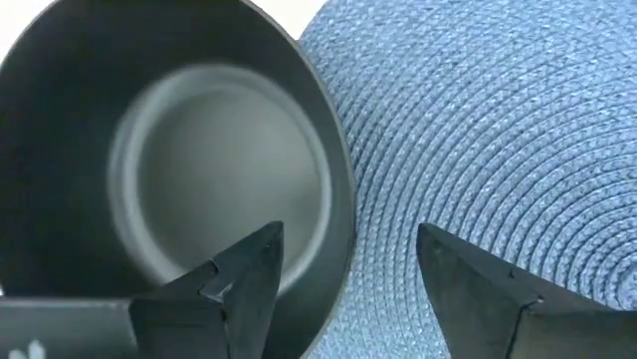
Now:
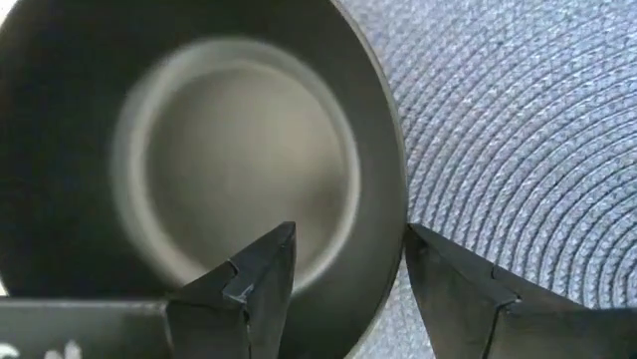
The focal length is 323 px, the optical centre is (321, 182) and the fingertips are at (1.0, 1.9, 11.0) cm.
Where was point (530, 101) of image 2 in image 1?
[485, 115]
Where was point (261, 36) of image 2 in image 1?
[243, 63]
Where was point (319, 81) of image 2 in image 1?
[292, 101]
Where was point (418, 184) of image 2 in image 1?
[386, 193]
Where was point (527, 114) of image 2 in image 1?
[482, 127]
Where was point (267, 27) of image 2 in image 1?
[247, 55]
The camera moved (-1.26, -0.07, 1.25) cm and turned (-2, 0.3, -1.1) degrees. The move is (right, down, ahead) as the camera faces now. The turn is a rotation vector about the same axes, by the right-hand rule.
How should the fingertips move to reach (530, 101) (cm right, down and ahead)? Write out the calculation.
Match in image 1: (485, 115)
Lens distortion: small
With the camera's turn undone = (485, 115) rotated by (2, -0.3, 1.1) degrees = (486, 107)
Disparity in x = 486 − 530 = -44 px
Pixels from centre = 486 − 321 = 165 px
Depth = (focal length × move right − pixels from centre × move ahead) ÷ disparity = (323 × (-1.26) − 165 × 1.25) ÷ (-44) = (-406.98 − 206.25) ÷ (-44) = -613.23 ÷ (-44) = 13.9 cm
Right of the camera = (x − centre x) × depth ÷ focal length = (530 − 321) × 13.9 ÷ 323 = 9.0 cm
Down from the camera = (y − centre y) × depth ÷ focal length = (101 − 182) × 13.9 ÷ 323 = -3.5 cm
Offset = (right, down, depth) − fingertips = (9.0, -3.5, 13.9) − (1.0, 1.9, 11.0) = (8.0, -5.4, 2.9) cm
Between the fingers? no
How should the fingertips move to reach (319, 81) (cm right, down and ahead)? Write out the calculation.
Match in image 1: (292, 101)
Lens distortion: small
With the camera's turn undone = (292, 101) rotated by (2, -0.3, 1.1) degrees = (292, 88)
Disparity in x = 292 − 319 = -27 px
Pixels from centre = 292 − 321 = -29 px
Depth = (focal length × move right − pixels from centre × move ahead) ÷ disparity = (323 × (-1.26) − (-29) × 1.25) ÷ (-27) = (-406.98 − (-36.25)) ÷ (-27) = -370.73 ÷ (-27) = 13.7 cm
Right of the camera = (x − centre x) × depth ÷ focal length = (319 − 321) × 13.7 ÷ 323 = -0.1 cm
Down from the camera = (y − centre y) × depth ÷ focal length = (81 − 182) × 13.7 ÷ 323 = -4.3 cm
Offset = (right, down, depth) − fingertips = (-0.1, -4.3, 13.7) − (1.0, 1.9, 11.0) = (-1.1, -6.2, 2.7) cm
Between the fingers? no
